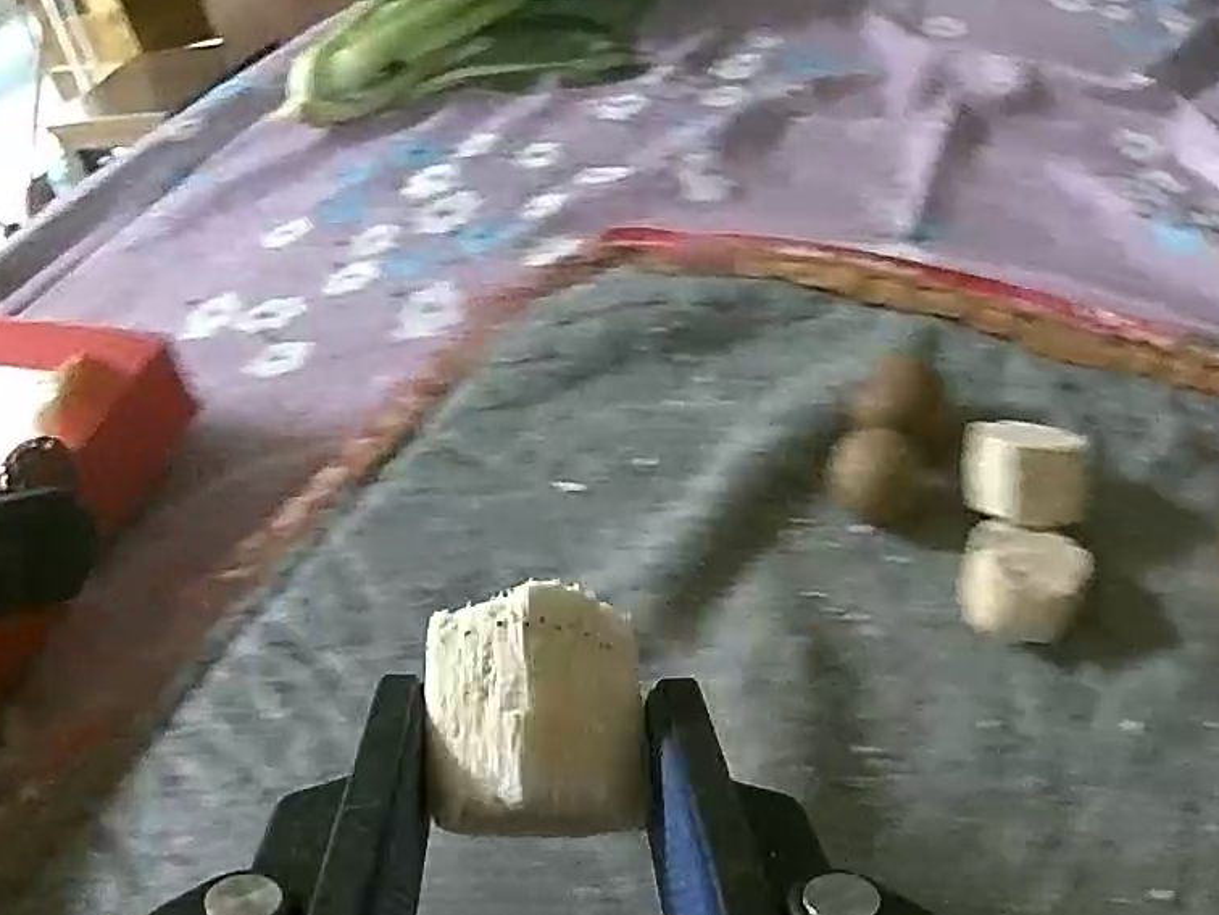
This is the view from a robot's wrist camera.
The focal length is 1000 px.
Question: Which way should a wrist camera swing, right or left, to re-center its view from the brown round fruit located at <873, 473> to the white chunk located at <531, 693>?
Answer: left

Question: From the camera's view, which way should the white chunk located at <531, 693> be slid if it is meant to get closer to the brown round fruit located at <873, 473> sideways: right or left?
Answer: right

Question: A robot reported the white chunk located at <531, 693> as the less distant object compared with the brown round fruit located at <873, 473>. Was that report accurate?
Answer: yes

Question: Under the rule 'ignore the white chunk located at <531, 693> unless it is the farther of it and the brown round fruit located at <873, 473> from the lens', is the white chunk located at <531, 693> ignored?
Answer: yes

